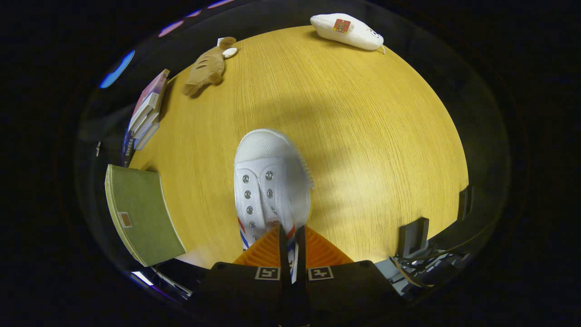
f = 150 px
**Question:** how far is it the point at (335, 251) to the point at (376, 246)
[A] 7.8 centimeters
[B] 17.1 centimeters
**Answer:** [B] 17.1 centimeters

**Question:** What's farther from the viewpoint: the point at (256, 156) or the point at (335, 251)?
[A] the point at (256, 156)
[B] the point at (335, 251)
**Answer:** [A] the point at (256, 156)

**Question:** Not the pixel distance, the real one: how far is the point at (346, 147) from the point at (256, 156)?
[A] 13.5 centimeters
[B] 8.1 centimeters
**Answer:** [A] 13.5 centimeters

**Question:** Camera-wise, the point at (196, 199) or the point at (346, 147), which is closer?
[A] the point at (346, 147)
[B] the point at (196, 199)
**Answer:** [A] the point at (346, 147)

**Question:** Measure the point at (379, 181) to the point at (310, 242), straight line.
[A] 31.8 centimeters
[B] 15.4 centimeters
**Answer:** [B] 15.4 centimeters

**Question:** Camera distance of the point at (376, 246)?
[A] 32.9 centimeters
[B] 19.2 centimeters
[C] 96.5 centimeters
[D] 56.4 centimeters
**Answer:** [B] 19.2 centimeters

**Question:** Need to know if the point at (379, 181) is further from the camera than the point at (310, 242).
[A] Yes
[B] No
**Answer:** [A] Yes

